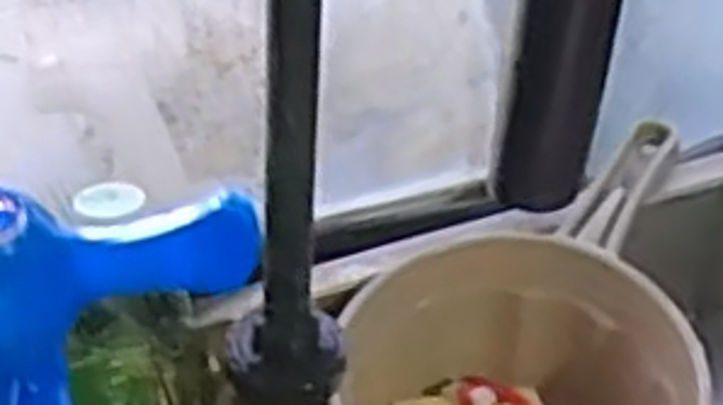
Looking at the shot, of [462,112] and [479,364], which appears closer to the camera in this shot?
[479,364]

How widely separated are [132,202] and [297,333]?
8.9cm

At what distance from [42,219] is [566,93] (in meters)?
0.110

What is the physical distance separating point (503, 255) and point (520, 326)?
4.1cm

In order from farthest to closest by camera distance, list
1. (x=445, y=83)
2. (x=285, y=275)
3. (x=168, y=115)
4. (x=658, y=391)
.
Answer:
(x=445, y=83), (x=168, y=115), (x=658, y=391), (x=285, y=275)

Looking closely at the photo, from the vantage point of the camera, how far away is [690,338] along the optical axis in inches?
26.04

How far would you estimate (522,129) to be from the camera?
0.296 m

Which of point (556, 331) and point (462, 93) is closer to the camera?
point (556, 331)

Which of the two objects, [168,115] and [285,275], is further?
[168,115]

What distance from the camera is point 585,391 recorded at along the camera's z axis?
73.4cm

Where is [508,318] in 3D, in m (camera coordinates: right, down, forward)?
(0.076, 0.061, 0.731)

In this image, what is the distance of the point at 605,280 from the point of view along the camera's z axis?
0.703 metres

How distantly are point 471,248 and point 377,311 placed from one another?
0.062 metres

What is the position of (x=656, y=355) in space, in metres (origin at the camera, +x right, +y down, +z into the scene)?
(0.142, 0.074, 0.686)

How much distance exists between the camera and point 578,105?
0.294 meters

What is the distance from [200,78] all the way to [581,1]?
0.499m

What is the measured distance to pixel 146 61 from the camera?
73.2cm

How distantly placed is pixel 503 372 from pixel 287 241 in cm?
22.9

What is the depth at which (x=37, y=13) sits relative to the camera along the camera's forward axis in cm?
68.5

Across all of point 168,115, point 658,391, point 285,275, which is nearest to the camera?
point 285,275

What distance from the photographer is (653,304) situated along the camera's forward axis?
26.83 inches

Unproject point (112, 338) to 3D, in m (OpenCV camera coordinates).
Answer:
(-0.110, 0.060, 0.601)

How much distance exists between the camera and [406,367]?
2.453ft
